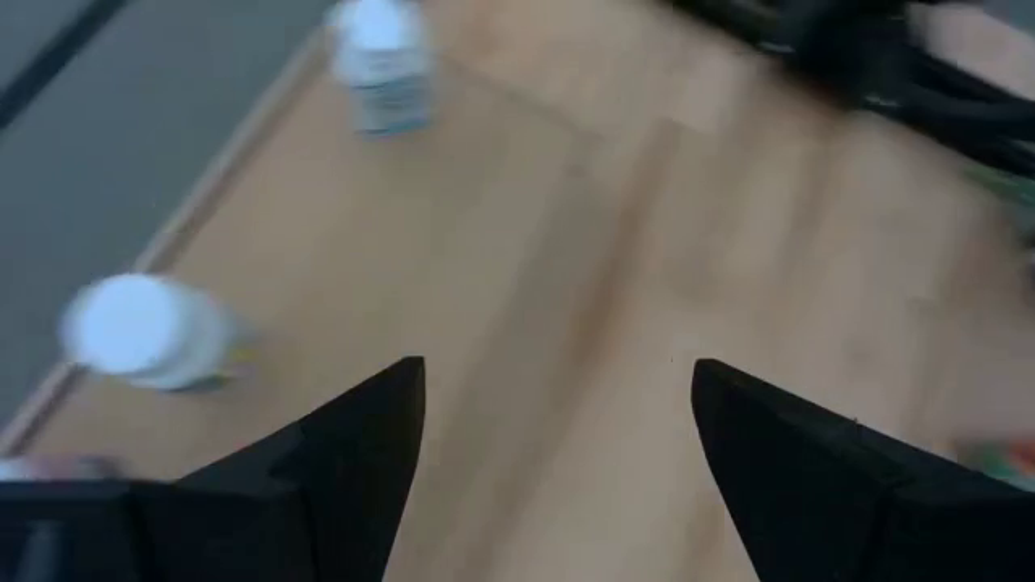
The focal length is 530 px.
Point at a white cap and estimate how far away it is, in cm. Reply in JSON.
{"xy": [123, 325], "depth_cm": 21.2}
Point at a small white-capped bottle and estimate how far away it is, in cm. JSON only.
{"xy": [382, 55], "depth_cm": 28.9}
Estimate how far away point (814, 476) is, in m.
0.07
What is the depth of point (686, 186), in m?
0.44
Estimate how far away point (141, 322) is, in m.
0.21
